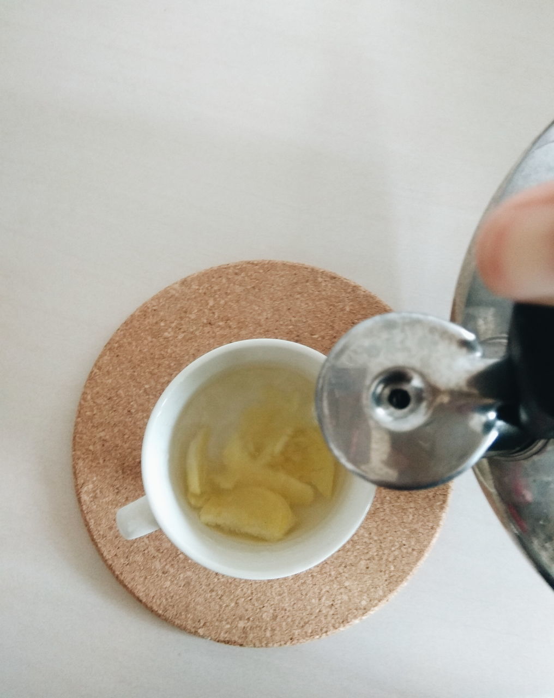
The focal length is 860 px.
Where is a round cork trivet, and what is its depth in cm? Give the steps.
Location: (121, 443)
Endpoints: (176, 283), (296, 641)
Span in the image = sqrt((296 - 176)^2 + (641 - 283)^2) = 378 px
Actual span: about 17.8 cm
Distance = focal length * actual span / span in the image = 860 * 17.8 / 378 = 40.5 cm
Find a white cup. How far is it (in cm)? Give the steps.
Location: (187, 517)
Endpoints: (181, 373), (283, 576)
Span in the image = sqrt((283 - 181)^2 + (576 - 373)^2) = 227 px
Actual span: about 9.6 cm
Distance = focal length * actual span / span in the image = 860 * 9.6 / 227 = 36.4 cm
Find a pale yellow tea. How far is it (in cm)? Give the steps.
Location: (255, 454)
Endpoints: (232, 369), (279, 540)
Span in the image = sqrt((279 - 232)^2 + (540 - 369)^2) = 177 px
Actual span: about 8.0 cm
Distance = focal length * actual span / span in the image = 860 * 8.0 / 177 = 38.9 cm
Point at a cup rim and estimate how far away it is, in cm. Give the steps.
Location: (176, 510)
Endpoints: (157, 403), (323, 560)
Span in the image = sqrt((323 - 157)^2 + (560 - 403)^2) = 228 px
Actual span: about 9.5 cm
Distance = focal length * actual span / span in the image = 860 * 9.5 / 228 = 35.8 cm
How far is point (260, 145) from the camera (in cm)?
47.8
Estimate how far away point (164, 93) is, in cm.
48.8
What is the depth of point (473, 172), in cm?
47.1
